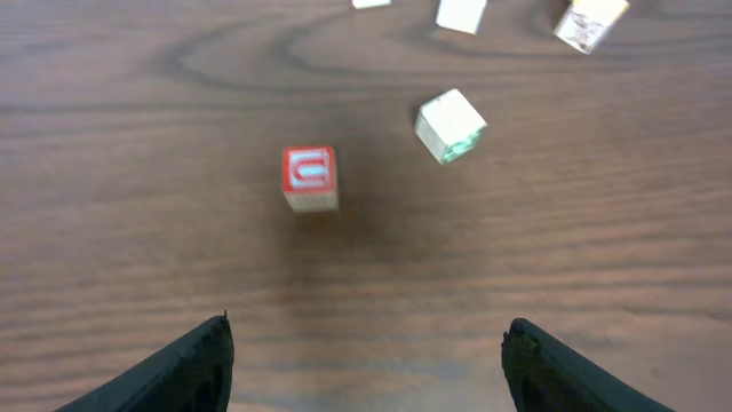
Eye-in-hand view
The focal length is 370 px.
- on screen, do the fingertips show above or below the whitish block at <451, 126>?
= below
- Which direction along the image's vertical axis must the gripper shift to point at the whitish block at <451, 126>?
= up
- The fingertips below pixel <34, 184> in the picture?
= yes
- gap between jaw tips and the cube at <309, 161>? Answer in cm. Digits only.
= 14.7
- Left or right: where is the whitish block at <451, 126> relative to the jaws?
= right
